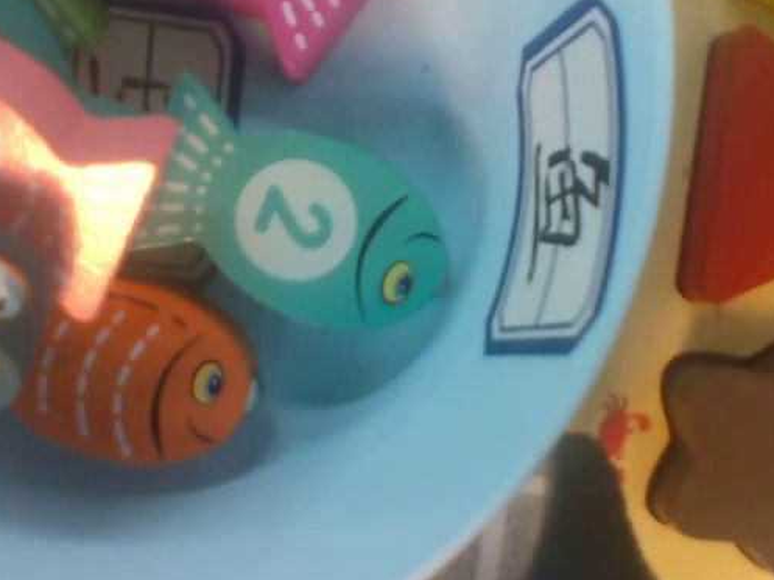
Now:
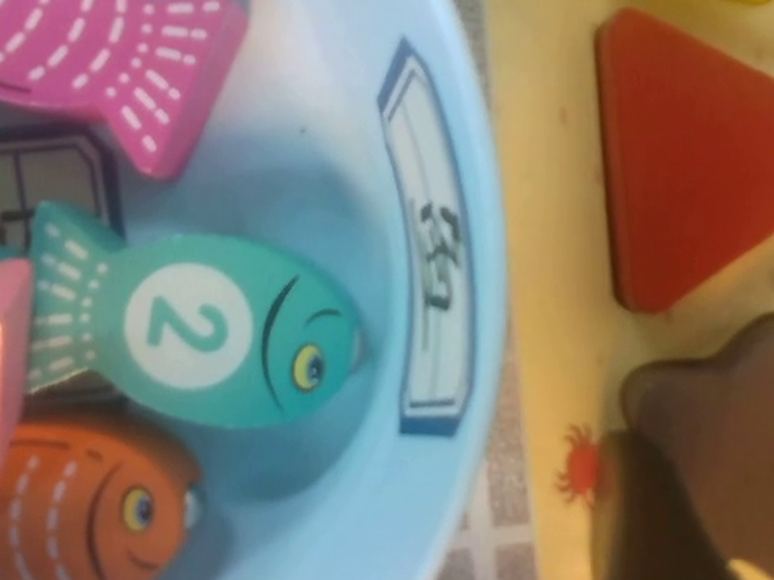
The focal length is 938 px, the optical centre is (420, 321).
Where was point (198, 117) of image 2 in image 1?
[340, 31]
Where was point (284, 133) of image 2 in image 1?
[409, 66]
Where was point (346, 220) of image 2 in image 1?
[448, 160]
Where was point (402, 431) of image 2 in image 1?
[489, 352]
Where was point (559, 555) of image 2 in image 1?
hidden
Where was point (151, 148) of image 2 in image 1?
[301, 46]
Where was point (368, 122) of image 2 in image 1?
[502, 70]
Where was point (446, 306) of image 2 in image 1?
[569, 242]
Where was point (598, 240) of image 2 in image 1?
[672, 230]
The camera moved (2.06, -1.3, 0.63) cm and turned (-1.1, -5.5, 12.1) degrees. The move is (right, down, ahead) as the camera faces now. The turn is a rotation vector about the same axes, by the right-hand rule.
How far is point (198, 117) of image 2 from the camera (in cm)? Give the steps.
Same point in image 1: (340, 31)
Lens distortion: small
Corrected for the turn = (340, 31) rotated by (1.1, 5.5, -12.1) degrees = (369, 27)
Parallax in x = 369 - 198 = 171 px
Pixels from centre = 369 - 420 = -51 px
Depth = (focal length * move right - pixels from centre * move ahead) / parallax = (938 * 2.06 - (-51) * 0.63) / 171 = (1932.28 - (-32.13)) / 171 = 1964.41 / 171 = 11.5 cm
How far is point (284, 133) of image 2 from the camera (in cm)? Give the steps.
Same point in image 1: (409, 66)
Lens distortion: small
Corrected for the turn = (409, 66) rotated by (1.1, 5.5, -12.1) degrees = (443, 45)
Parallax in x = 443 - 284 = 159 px
Pixels from centre = 443 - 420 = 23 px
Depth = (focal length * move right - pixels from centre * move ahead) / parallax = (938 * 2.06 - 23 * 0.63) / 159 = (1932.28 - 14.49) / 159 = 1917.79 / 159 = 12.1 cm
